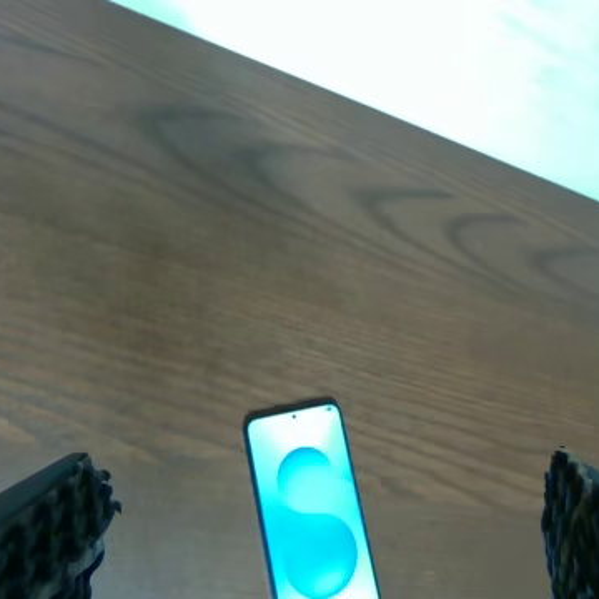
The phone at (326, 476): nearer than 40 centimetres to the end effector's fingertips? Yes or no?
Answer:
Yes.
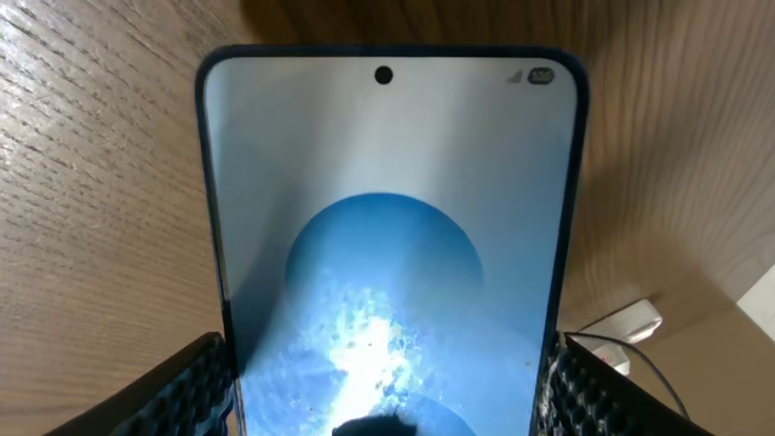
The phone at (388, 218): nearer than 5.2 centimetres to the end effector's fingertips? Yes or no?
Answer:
Yes.
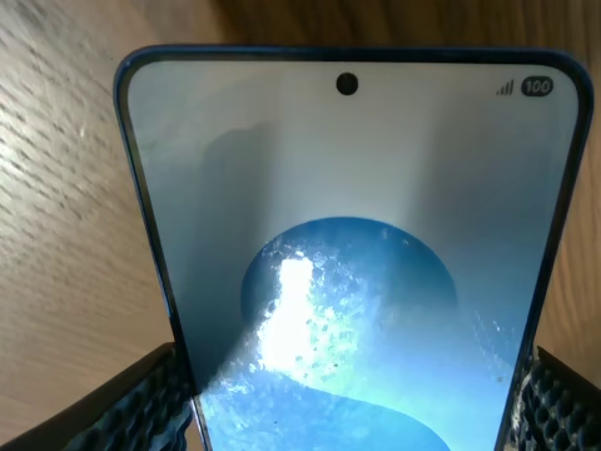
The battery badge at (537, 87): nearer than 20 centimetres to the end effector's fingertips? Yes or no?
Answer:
Yes.
